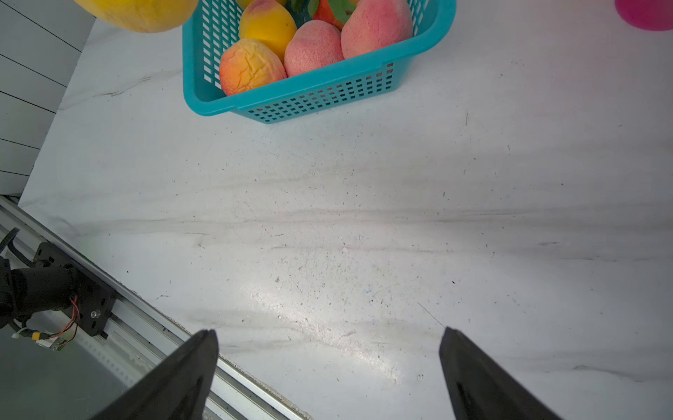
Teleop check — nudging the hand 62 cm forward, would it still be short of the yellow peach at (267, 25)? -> no
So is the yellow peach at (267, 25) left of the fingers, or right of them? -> left
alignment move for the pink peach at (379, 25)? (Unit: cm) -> right 4.5 and up 13.4
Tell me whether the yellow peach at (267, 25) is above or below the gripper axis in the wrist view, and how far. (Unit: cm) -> up 14.5
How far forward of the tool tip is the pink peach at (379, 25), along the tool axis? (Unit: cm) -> 20.6
